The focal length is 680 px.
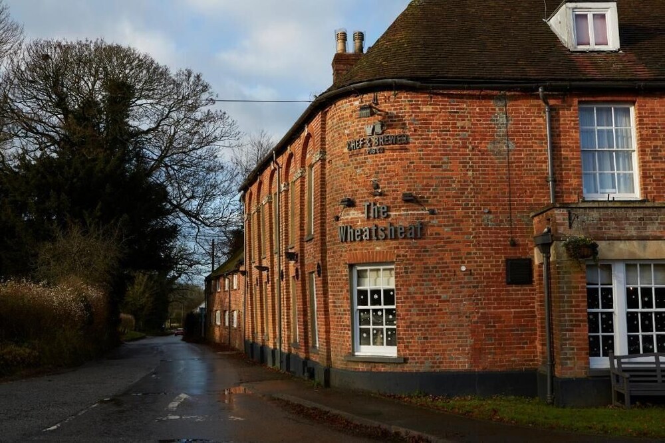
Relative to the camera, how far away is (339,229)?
14.8 meters

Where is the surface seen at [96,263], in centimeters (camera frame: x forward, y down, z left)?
(2903, 178, 1003)

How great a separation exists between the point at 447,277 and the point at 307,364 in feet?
18.7

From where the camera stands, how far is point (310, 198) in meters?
18.5

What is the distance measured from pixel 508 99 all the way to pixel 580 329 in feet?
15.9

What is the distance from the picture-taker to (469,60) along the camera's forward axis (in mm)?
14453

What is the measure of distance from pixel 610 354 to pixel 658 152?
4.44 meters

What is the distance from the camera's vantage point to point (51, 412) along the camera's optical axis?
12422mm

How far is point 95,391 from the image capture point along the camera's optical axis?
16.0 m

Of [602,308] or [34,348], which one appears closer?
[602,308]

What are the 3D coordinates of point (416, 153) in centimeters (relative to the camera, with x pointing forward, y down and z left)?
(1391, -138, -171)

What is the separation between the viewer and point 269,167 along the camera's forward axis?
938 inches

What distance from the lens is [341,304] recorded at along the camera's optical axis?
14750 millimetres

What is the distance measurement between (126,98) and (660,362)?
2867 cm

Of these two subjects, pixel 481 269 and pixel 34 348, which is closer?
pixel 481 269

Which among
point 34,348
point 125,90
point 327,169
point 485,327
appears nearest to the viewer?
point 485,327

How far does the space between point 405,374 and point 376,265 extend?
2309 millimetres

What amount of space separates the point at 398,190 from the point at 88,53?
82.7 ft

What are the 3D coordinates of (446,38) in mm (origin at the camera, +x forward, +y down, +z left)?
(15328, -4107, -2561)

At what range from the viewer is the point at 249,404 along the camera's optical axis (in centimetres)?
1376

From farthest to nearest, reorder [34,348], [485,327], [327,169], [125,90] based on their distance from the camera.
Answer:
1. [125,90]
2. [34,348]
3. [327,169]
4. [485,327]

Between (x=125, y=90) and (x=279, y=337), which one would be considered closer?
(x=279, y=337)

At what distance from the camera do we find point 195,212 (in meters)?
37.8
